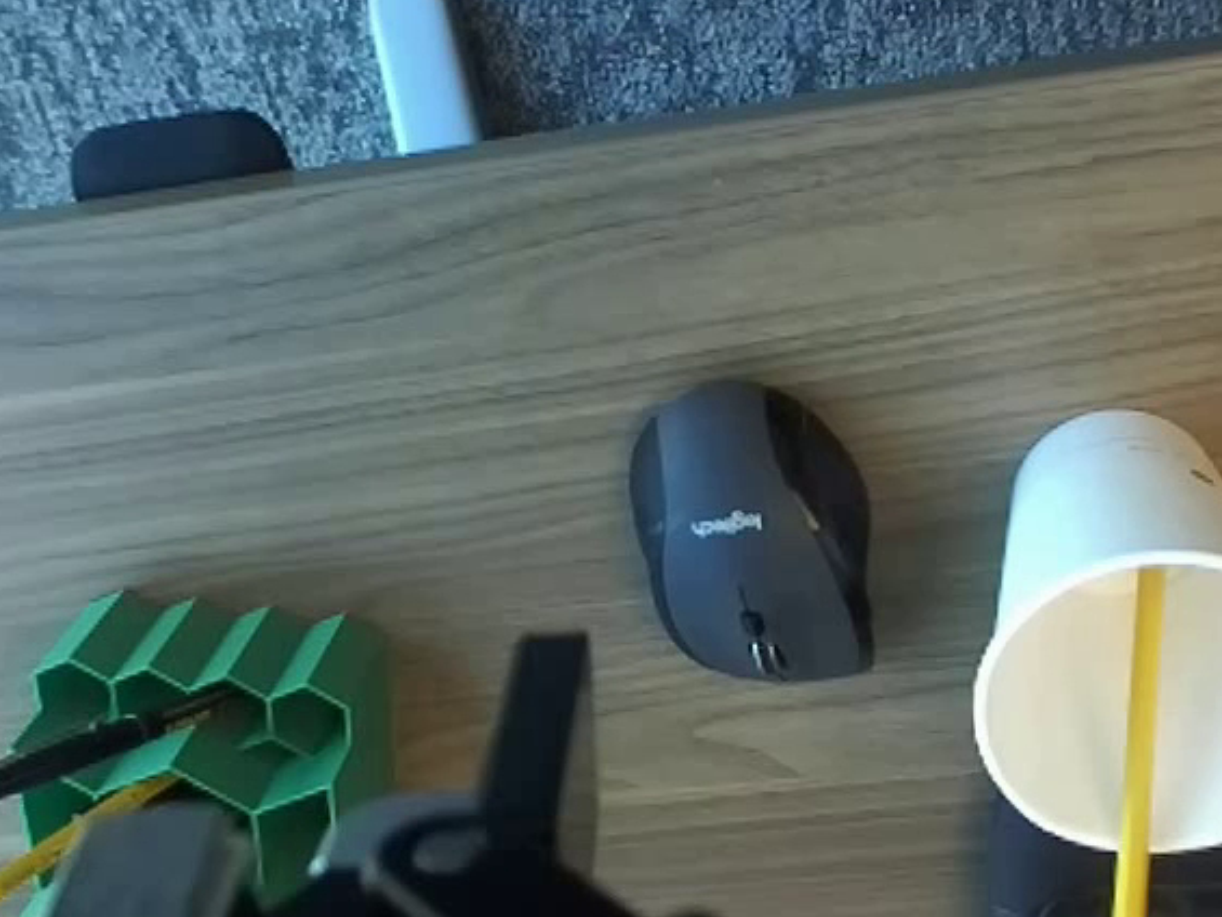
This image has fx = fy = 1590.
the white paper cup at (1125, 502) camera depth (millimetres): 405
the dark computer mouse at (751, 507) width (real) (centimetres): 7
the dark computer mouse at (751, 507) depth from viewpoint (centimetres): 45
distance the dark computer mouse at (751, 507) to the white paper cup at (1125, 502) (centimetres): 11
